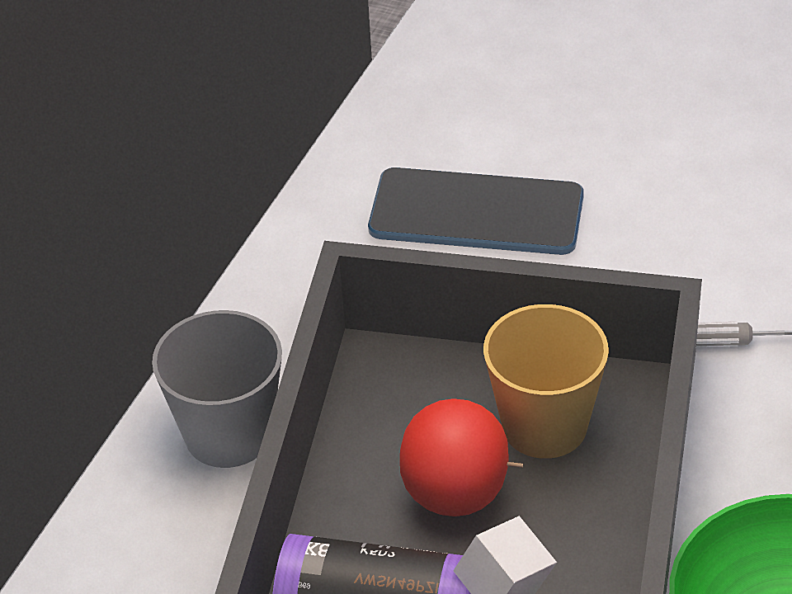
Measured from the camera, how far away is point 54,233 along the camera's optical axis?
182.4 centimetres

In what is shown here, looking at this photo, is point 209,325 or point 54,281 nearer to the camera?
point 209,325

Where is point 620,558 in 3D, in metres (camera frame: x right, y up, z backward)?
(0.143, -0.167, -1.320)

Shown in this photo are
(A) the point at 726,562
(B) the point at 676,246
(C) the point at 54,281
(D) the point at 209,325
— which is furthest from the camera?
(C) the point at 54,281

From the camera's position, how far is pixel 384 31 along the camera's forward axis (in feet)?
9.37

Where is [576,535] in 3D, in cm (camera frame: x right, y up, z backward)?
(11.6, -15.3, -133.5)

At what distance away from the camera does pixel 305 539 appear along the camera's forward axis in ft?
4.15

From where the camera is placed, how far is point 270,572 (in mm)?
1309

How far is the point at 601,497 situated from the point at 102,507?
328 millimetres

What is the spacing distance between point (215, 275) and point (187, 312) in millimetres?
62

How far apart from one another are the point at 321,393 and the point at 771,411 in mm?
306

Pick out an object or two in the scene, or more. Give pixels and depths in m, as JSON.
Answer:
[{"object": "cube", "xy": [505, 561], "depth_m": 1.203}]

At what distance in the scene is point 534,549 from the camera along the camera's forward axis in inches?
47.92

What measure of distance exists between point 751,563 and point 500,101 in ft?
1.62

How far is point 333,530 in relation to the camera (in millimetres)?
1346

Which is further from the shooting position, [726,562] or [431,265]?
[431,265]

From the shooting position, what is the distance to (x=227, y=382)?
1.42 meters

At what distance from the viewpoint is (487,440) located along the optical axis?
1308 millimetres
